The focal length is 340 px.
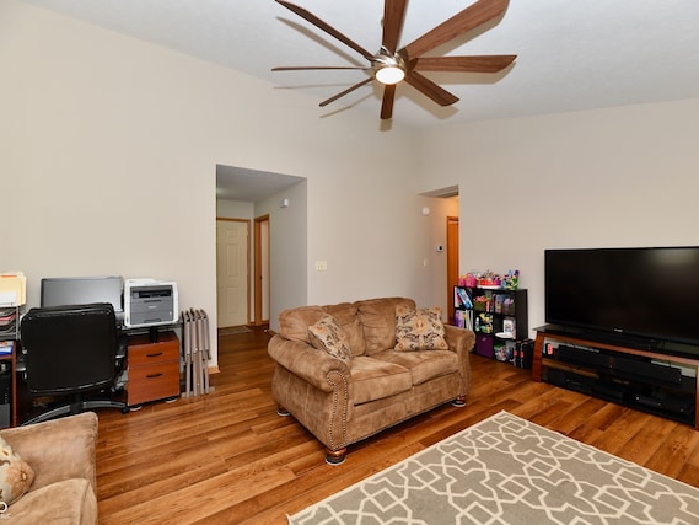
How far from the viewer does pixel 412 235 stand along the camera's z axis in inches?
221

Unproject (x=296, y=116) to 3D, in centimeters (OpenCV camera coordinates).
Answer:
(-67, -188, 441)

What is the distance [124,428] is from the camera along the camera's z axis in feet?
9.08

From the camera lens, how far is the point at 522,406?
3.00 m

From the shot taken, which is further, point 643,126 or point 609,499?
point 643,126

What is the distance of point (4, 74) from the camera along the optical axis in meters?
2.99

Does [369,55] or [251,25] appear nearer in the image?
[369,55]

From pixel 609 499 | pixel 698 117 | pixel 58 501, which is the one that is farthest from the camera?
pixel 698 117

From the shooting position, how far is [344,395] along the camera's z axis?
2235 millimetres

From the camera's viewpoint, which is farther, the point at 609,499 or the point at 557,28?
the point at 557,28

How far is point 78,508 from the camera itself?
3.94ft

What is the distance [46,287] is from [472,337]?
12.4ft

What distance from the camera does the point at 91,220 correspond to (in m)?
3.35

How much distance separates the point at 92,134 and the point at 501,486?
14.4 ft

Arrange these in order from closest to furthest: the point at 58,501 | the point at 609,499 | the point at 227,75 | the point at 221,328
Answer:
1. the point at 58,501
2. the point at 609,499
3. the point at 227,75
4. the point at 221,328

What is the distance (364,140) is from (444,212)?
2.08 meters

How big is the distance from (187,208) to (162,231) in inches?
13.9

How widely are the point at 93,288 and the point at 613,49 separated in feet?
15.9

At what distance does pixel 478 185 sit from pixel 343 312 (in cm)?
299

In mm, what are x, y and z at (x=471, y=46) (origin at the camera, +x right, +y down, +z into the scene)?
(1043, -1845, 2847)

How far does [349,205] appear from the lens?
194 inches

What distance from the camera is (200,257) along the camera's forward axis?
3.89m

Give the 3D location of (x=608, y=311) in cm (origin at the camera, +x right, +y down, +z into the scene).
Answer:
(260, 49, 327)
